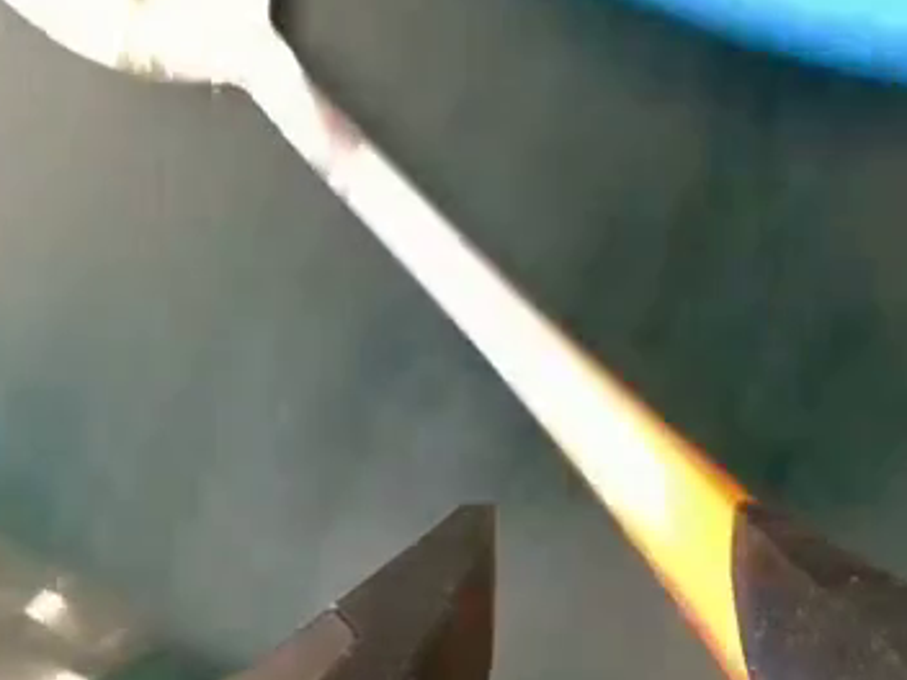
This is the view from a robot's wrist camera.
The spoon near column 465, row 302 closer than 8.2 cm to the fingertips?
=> Yes
